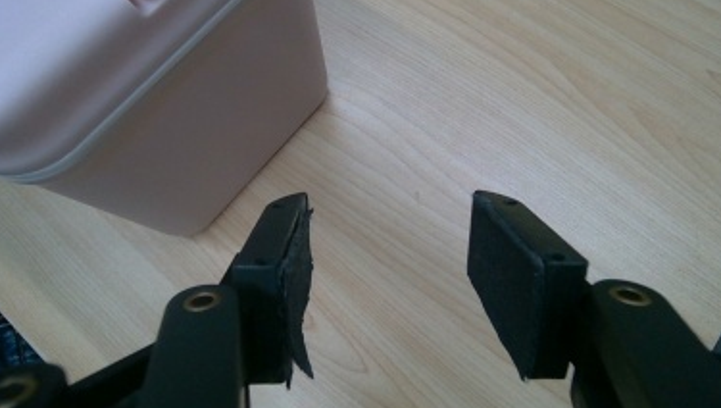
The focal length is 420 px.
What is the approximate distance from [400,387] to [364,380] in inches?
0.82

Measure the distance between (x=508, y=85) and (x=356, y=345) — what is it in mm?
194

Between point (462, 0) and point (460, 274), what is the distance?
19.7 cm

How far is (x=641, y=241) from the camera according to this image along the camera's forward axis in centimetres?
24.8

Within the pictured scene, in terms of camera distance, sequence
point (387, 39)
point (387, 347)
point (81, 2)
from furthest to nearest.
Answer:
point (387, 39) > point (387, 347) > point (81, 2)

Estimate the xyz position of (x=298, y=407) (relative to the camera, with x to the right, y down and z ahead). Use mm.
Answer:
(-35, 114, 235)

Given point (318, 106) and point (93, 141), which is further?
point (318, 106)

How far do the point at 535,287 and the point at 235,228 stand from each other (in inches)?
8.70

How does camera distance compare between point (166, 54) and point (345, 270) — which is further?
point (345, 270)

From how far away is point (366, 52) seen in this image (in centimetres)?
29.3

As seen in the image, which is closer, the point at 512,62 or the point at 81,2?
the point at 81,2

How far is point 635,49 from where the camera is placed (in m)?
0.281

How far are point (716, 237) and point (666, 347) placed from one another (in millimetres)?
252

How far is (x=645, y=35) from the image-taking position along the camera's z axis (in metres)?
0.284

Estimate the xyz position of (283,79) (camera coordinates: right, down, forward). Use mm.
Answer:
(-41, -67, 222)

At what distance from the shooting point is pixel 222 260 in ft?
0.850

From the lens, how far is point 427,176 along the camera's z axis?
266 millimetres

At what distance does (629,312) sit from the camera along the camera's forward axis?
64 mm

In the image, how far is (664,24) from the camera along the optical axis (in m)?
0.285

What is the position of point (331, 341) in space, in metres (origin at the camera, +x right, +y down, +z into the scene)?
(-0.017, 0.080, 0.243)

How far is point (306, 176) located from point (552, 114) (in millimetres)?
166

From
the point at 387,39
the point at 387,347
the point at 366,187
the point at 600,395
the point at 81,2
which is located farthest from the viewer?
the point at 387,39

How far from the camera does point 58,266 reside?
0.265 m
